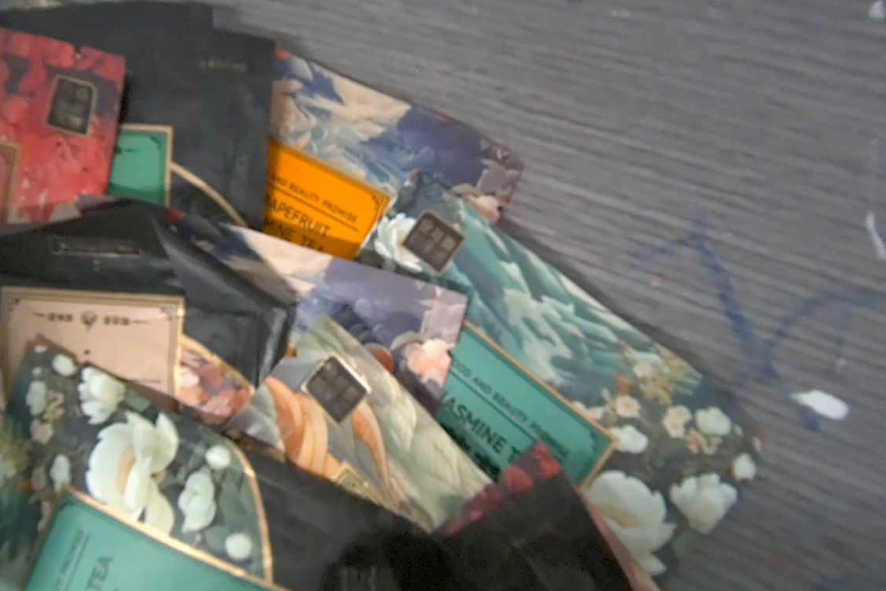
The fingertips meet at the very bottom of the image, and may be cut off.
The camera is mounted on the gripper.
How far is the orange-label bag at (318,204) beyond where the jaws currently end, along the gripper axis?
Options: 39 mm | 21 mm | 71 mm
39 mm
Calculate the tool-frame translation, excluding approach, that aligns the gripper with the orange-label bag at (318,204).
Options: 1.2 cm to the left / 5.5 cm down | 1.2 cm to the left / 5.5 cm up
1.2 cm to the left / 5.5 cm up
